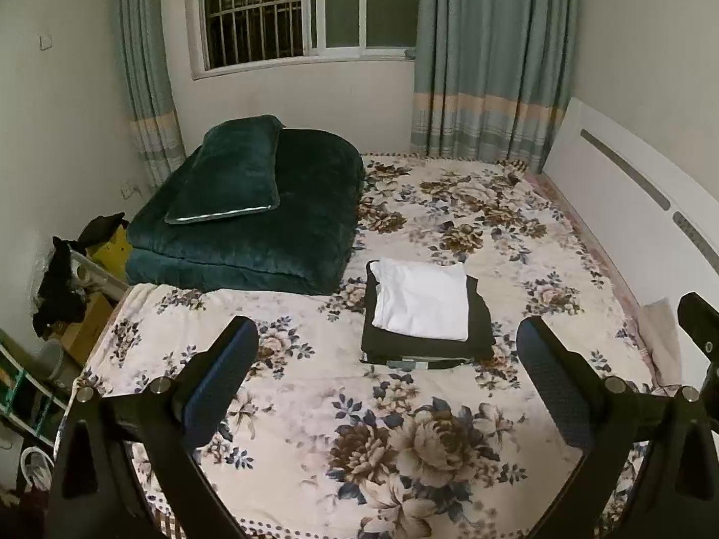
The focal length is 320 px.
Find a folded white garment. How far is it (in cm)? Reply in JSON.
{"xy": [421, 299], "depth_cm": 69.3}
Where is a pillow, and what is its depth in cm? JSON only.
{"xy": [231, 171], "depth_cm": 91.7}
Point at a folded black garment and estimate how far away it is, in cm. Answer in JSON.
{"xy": [479, 329], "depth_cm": 66.8}
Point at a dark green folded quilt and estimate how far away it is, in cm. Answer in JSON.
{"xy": [261, 237], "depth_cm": 83.5}
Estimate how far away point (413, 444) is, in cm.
53.3
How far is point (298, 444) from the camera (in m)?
0.516
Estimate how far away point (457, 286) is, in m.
0.716
